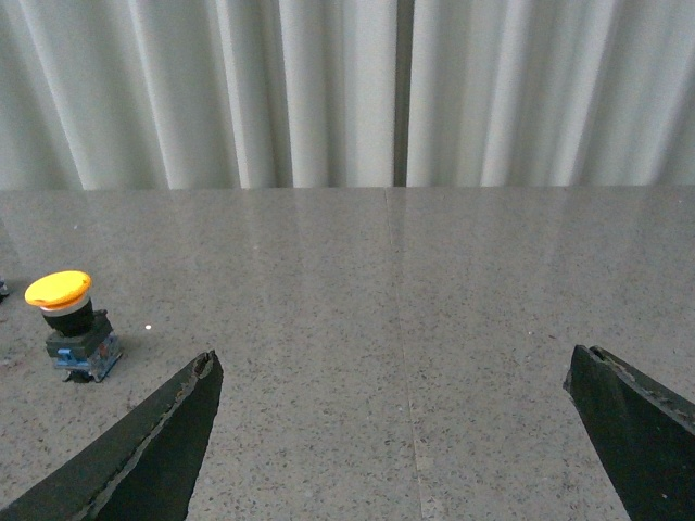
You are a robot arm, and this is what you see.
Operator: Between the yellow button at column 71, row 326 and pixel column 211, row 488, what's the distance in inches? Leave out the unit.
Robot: 5.9
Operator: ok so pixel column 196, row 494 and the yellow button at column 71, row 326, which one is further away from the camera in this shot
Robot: yellow button at column 71, row 326
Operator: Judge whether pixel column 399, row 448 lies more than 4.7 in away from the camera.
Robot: yes
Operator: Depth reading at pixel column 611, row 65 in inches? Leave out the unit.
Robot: 24.3
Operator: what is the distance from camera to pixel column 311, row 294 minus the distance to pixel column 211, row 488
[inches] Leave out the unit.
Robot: 6.7
